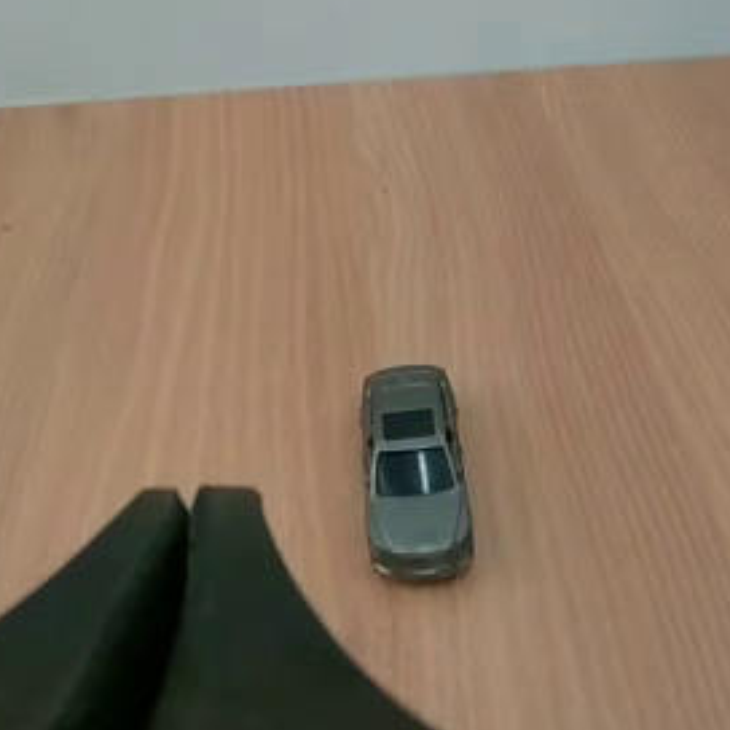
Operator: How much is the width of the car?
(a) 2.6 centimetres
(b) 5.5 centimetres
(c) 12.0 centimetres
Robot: a
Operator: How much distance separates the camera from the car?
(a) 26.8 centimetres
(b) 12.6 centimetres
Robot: a
